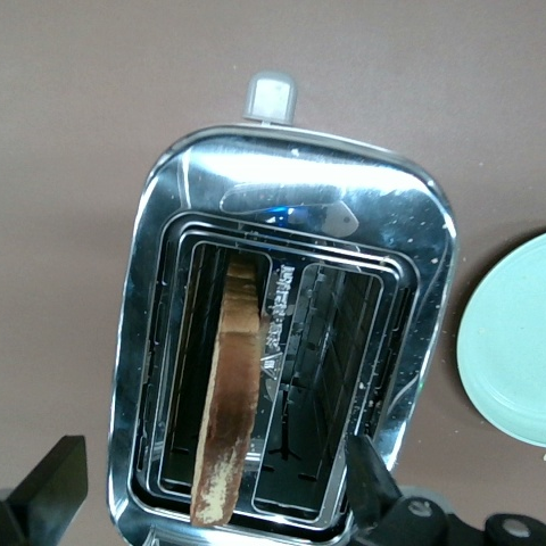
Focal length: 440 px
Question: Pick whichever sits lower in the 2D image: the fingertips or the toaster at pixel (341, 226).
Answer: the fingertips

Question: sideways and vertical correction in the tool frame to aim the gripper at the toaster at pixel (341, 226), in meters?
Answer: right by 0.052 / up by 0.082

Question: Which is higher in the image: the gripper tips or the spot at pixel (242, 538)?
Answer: the gripper tips

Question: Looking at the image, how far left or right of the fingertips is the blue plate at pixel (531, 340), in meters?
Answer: right by 0.259

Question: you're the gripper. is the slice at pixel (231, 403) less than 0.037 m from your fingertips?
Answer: yes

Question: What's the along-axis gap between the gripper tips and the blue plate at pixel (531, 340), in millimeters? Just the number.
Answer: 216

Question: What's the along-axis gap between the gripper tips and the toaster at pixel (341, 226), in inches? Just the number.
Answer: 1.5

